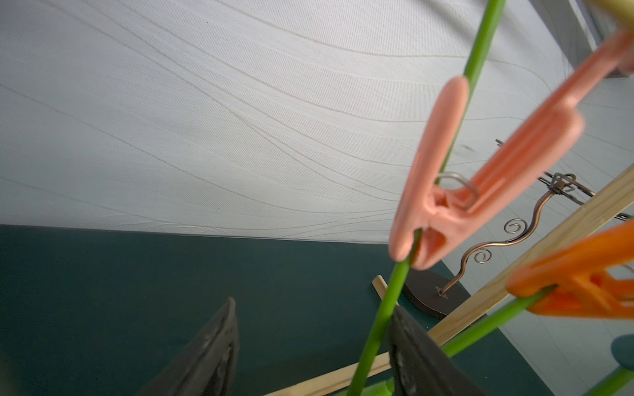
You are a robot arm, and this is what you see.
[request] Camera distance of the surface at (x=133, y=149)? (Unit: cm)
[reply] 29.3
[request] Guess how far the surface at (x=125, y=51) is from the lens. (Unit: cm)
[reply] 23.8
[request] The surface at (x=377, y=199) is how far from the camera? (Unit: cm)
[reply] 53.4
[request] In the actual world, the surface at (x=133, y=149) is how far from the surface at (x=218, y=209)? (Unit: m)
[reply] 0.146
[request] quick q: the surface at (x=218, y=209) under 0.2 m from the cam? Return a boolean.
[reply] False
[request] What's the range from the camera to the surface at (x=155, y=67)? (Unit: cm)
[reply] 25.4
